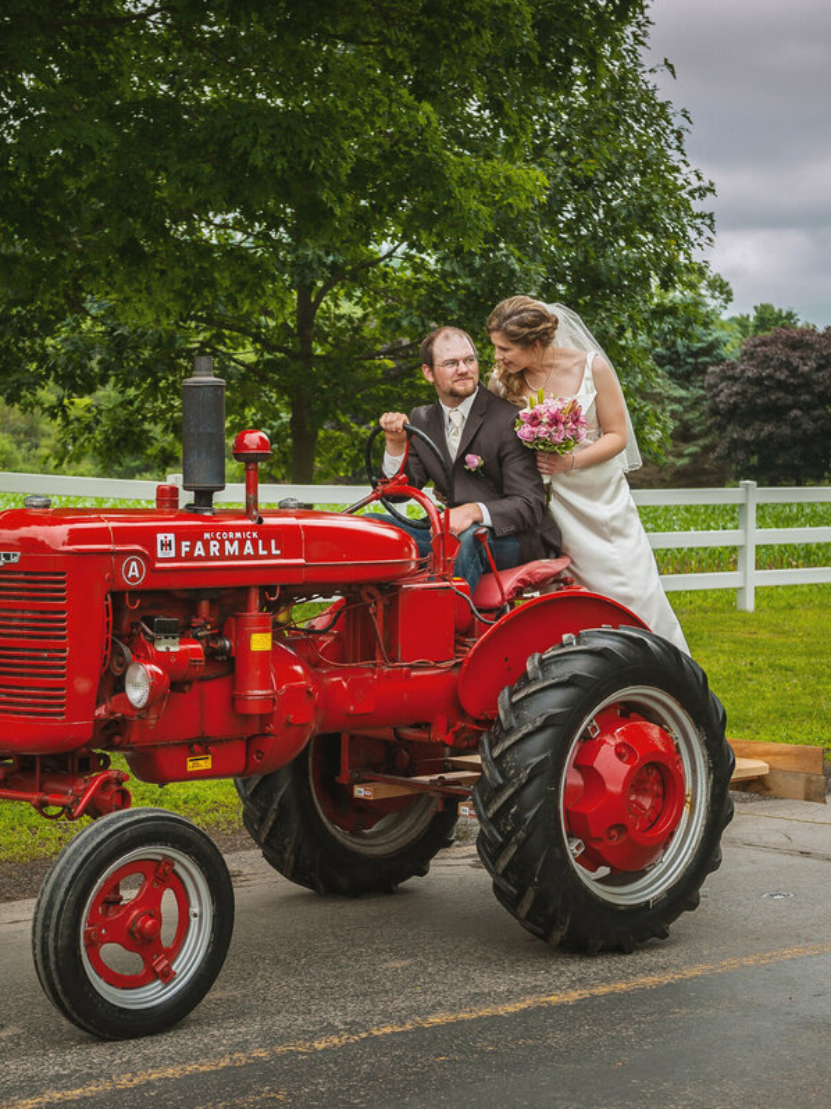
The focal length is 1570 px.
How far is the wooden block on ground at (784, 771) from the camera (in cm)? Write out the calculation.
Endpoints: (730, 781), (825, 790)
Actual size ≈ 37.5 cm
Size in pixels = √((825 - 730)² + (790 - 781)²) = 95 px
Depth = focal length × actual size / size in pixels = 1570 × 37.5 / 95 = 619.7 cm
